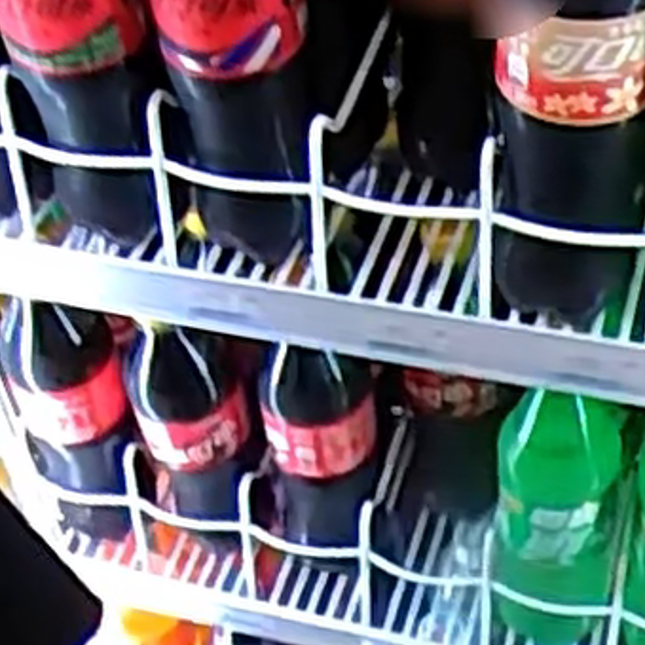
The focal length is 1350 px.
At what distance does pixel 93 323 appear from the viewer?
0.750 metres

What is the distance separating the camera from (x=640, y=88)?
1.591 ft

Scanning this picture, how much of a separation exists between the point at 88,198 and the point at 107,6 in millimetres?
113

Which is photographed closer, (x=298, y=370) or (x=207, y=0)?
(x=207, y=0)

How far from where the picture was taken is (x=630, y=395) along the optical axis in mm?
565

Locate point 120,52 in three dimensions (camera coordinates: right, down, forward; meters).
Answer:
(-0.082, -0.110, 0.551)

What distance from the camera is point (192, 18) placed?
51.8 cm

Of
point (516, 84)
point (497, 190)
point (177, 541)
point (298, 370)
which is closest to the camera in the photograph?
point (516, 84)

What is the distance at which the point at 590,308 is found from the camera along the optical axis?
1.871ft

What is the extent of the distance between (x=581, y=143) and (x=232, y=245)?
169 mm

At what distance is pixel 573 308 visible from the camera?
1.880 ft

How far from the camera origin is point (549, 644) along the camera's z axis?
787mm

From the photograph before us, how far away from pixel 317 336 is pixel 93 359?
0.663ft

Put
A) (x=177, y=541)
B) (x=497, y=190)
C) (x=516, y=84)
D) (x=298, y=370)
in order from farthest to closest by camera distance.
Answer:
1. (x=177, y=541)
2. (x=298, y=370)
3. (x=497, y=190)
4. (x=516, y=84)

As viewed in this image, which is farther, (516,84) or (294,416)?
(294,416)

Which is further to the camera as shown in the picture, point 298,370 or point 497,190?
point 298,370

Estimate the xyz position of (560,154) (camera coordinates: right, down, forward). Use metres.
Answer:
(0.101, -0.071, 0.568)

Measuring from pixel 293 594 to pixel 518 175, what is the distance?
37.7 cm

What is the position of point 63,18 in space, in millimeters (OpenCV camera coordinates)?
(-101, -119, 530)

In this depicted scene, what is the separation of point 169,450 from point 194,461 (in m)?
0.015

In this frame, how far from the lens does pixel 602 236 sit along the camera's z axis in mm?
536

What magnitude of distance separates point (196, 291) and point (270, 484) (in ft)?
0.877

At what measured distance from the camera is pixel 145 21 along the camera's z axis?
1.807 feet
